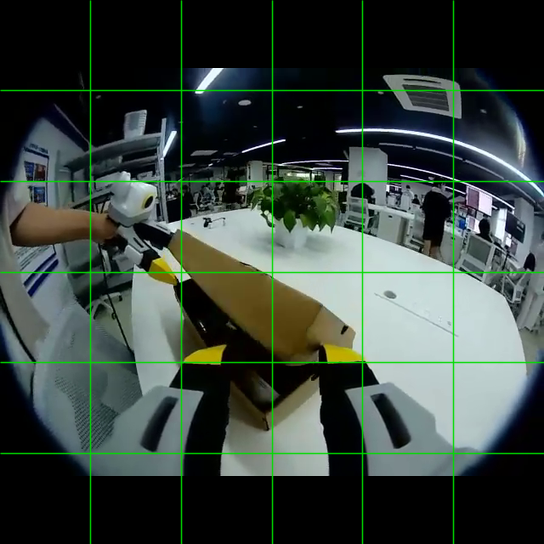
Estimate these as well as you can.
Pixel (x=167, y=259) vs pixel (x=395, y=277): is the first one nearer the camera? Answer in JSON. {"answer": false}
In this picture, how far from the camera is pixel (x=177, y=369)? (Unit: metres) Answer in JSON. {"answer_m": 0.239}
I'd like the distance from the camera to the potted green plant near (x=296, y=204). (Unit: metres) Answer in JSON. {"answer_m": 0.622}
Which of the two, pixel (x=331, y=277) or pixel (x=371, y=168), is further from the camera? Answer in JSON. {"answer": "pixel (x=371, y=168)"}
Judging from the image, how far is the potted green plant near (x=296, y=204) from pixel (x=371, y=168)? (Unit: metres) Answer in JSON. {"answer_m": 5.422}
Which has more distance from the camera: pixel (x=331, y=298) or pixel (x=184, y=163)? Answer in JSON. {"answer": "pixel (x=184, y=163)"}
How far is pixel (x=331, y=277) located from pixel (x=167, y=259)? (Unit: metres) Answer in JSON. {"answer_m": 0.630}
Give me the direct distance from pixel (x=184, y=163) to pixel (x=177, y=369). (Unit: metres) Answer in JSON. {"answer_m": 7.089}
